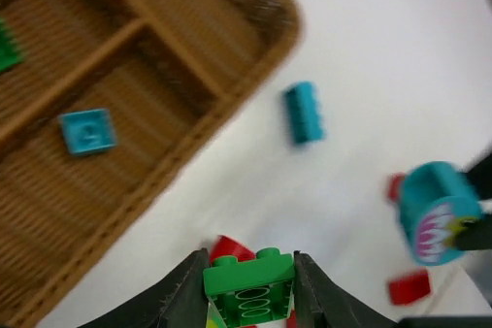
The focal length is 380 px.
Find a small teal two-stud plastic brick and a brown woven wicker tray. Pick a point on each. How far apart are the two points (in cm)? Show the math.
Small teal two-stud plastic brick: pixel (88, 134), depth ≈ 30.9 cm
Brown woven wicker tray: pixel (166, 53), depth ≈ 32.4 cm
Gap across the image ≈ 9.3 cm
Depth gap = 32.4 − 30.9 = 1.5 cm
Straight-line distance = √(gap across the image² + depth gap²) = √(9.3² + 1.5²) = 9.4 cm
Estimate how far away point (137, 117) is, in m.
0.349
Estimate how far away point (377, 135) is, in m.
0.482
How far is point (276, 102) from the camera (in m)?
0.418
